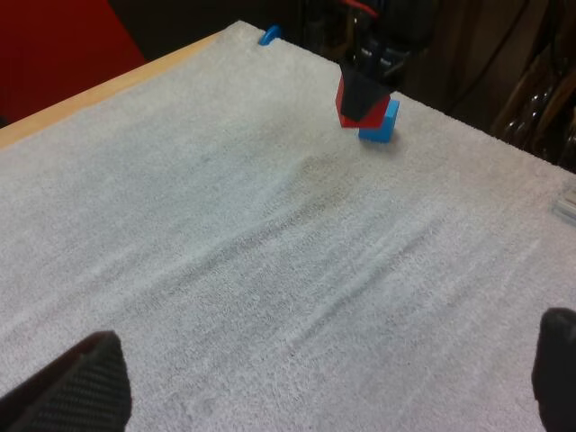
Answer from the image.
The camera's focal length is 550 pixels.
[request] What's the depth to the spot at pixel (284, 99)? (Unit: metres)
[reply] 0.720 metres.
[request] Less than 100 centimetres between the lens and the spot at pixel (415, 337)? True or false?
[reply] True.
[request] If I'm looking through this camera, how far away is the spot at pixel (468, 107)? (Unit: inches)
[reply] 59.5 inches.
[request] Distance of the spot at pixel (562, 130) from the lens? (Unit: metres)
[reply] 1.159 metres.
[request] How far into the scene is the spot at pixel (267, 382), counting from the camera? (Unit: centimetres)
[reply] 42.8 centimetres.
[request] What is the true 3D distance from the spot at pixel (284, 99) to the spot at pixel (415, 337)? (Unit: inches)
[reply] 15.1 inches.
